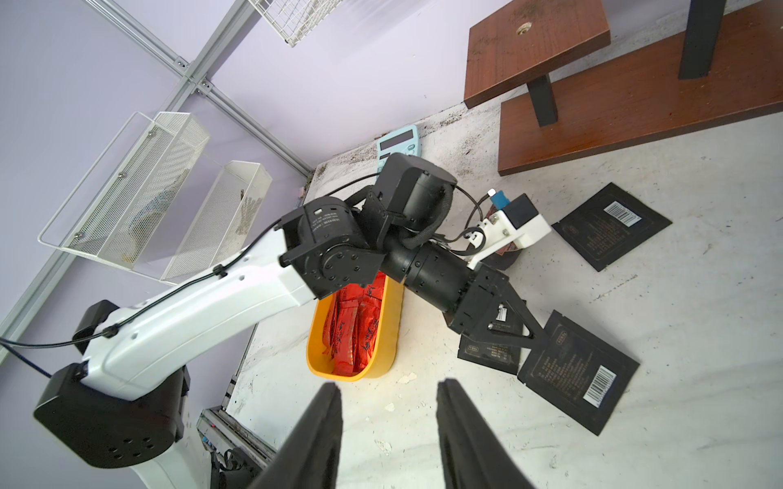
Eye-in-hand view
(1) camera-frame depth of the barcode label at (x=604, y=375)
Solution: ~282 millimetres
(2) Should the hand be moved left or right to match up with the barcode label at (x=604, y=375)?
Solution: right
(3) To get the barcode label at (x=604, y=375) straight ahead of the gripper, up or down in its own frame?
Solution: down
